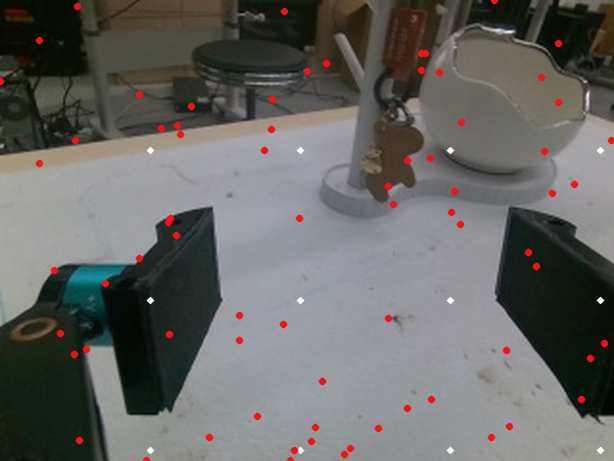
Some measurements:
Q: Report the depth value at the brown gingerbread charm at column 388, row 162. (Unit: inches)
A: 10.7 inches.
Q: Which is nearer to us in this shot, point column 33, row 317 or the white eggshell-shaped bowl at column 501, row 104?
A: Point column 33, row 317.
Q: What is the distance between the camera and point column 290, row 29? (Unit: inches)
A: 105.1 inches.
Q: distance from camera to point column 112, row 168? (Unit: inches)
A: 12.7 inches.
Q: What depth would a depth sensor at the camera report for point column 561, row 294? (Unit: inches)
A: 3.2 inches.
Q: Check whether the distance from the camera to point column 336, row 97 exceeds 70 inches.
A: Yes.
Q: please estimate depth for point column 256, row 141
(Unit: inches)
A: 15.3 inches.
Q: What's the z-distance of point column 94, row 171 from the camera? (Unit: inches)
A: 12.5 inches.
